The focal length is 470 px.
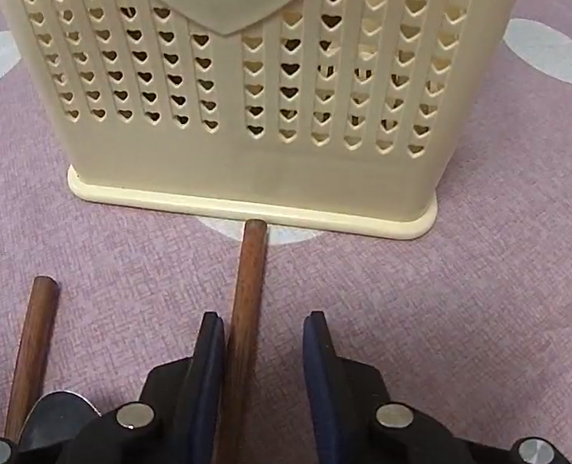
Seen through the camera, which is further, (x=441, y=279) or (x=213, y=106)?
(x=441, y=279)

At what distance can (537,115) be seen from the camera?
0.658 feet

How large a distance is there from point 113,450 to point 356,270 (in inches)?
3.80

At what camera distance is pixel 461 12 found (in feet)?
0.296

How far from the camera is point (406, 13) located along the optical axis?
92 mm

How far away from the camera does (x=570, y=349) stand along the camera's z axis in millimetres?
130

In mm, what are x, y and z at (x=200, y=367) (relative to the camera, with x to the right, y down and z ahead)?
(-18, 29, 96)

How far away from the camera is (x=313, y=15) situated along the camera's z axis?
0.314 feet

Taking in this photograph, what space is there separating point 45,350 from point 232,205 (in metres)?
0.076

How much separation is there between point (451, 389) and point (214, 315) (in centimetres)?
7.0

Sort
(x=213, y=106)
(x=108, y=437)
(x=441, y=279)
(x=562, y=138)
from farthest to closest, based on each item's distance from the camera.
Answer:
(x=562, y=138) > (x=441, y=279) > (x=213, y=106) > (x=108, y=437)

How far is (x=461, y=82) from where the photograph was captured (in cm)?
10.6

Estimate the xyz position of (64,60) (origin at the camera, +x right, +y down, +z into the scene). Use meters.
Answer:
(-0.061, -0.047, 0.113)

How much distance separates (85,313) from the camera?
134mm

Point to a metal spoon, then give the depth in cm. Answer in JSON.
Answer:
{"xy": [61, 406], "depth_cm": 9.8}

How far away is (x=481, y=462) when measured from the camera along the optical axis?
7.0 cm

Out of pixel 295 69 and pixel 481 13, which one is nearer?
pixel 481 13

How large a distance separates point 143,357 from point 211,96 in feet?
0.247

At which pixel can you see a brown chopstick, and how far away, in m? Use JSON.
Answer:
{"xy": [32, 349], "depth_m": 0.121}
